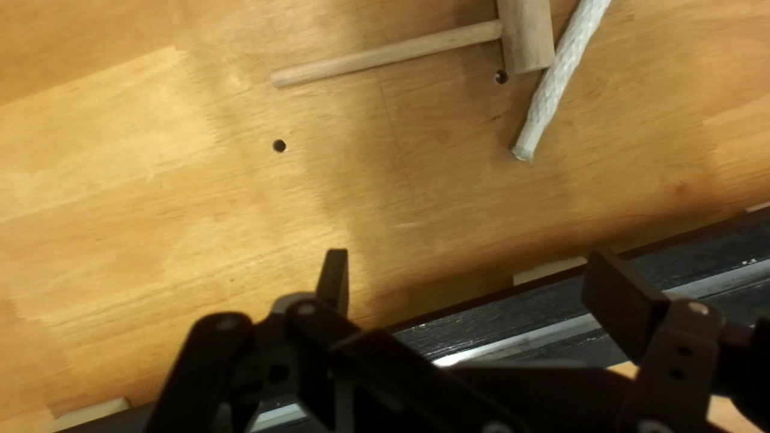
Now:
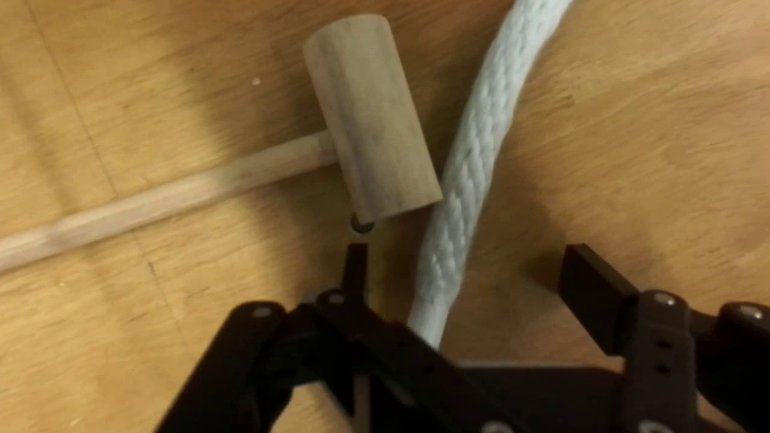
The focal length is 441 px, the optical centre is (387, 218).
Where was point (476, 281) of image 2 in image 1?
[559, 117]
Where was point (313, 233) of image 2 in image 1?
[473, 80]
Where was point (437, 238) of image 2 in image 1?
[545, 89]
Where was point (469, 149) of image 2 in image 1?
[573, 39]
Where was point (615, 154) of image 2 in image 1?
[651, 52]
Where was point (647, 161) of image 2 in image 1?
[668, 58]
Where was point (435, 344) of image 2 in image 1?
[534, 146]
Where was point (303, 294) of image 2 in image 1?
[463, 114]
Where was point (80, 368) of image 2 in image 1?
[335, 142]
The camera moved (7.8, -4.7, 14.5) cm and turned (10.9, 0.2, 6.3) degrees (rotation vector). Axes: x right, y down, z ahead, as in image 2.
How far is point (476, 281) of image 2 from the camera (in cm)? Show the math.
In image 1: (559, 117)
Lens distortion: small
Corrected for the turn = (559, 117) rotated by (-10.9, -0.2, -6.3) degrees = (545, 185)
Parallax in y = 185 − 281 = -96 px
Pixels from centre = 185 − 218 = -33 px
Depth = (focal length × move down − pixels from centre × move ahead) ÷ parallax = (441 × (-4.7) − (-33) × 14.5) ÷ (-96) = (-2072.7 − (-478.5)) ÷ (-96) = -1594.2 ÷ (-96) = 16.6 cm
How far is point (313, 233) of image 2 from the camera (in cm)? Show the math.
In image 1: (473, 80)
Lens distortion: small
Corrected for the turn = (473, 80) rotated by (-10.9, -0.2, -6.3) degrees = (457, 160)
Parallax in x = 457 − 313 = 144 px
Pixels from centre = 457 − 387 = 70 px
Depth = (focal length × move right − pixels from centre × move ahead) ÷ parallax = (441 × 7.8 − 70 × 14.5) ÷ 144 = (3439.8 − 1015) ÷ 144 = 2424.8 ÷ 144 = 16.8 cm
